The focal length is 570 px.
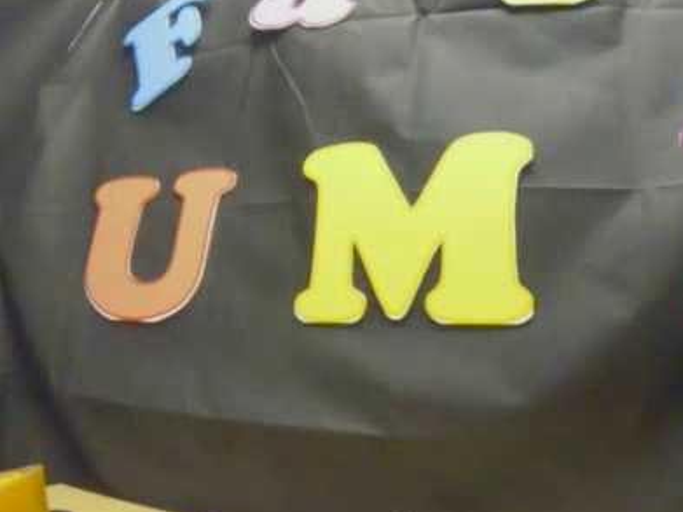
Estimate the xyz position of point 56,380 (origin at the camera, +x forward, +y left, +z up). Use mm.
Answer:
(976, 582, -244)

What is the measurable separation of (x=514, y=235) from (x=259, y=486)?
57.9 centimetres

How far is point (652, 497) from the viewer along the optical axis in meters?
0.605

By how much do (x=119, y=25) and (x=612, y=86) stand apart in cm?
120.1

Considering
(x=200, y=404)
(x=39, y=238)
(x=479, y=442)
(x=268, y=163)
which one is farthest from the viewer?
(x=39, y=238)

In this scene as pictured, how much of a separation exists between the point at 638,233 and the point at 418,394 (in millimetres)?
398

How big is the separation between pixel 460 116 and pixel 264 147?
1.151 ft

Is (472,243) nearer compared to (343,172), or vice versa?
(472,243)

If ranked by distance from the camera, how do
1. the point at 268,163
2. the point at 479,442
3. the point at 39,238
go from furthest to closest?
the point at 39,238 > the point at 268,163 > the point at 479,442

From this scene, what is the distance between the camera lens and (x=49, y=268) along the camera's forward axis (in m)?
1.056

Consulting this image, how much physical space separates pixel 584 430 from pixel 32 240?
115.2 centimetres

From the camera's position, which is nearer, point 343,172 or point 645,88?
point 645,88

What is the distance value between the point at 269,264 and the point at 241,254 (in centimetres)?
6.0

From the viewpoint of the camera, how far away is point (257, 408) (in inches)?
32.21

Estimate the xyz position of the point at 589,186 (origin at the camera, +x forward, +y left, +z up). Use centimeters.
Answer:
(72.9, -34.4, 12.1)

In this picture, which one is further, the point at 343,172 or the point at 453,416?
the point at 343,172

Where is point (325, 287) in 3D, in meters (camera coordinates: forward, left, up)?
(0.852, 0.025, -0.054)

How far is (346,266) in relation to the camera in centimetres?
85.0

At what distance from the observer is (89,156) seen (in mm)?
1130

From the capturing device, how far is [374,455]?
746 millimetres

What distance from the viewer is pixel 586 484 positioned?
64.4 cm

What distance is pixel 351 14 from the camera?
1.010m

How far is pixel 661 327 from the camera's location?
24.93 inches
